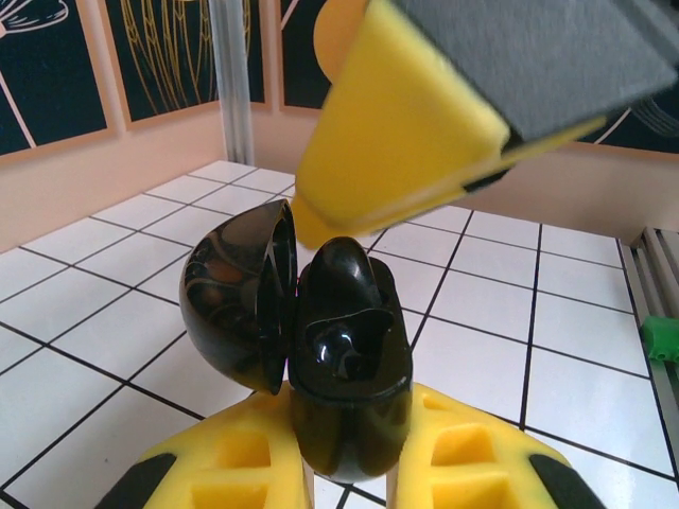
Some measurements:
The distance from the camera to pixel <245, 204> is 65.4 centimeters.
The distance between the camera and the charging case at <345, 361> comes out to 6.8 centimeters.
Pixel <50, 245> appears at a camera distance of 53.0 centimeters.
